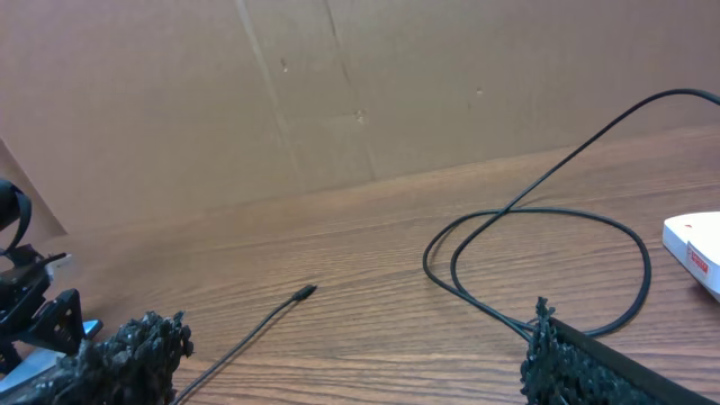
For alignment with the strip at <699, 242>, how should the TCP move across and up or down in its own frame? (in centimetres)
You'd move 26.5 cm right and 7.5 cm down.
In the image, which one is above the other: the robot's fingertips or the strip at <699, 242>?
The strip at <699, 242> appears above the robot's fingertips in the image.
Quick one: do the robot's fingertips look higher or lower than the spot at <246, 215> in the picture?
The robot's fingertips are lower in the picture.
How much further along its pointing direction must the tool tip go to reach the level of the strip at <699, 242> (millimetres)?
Approximately 173 mm.
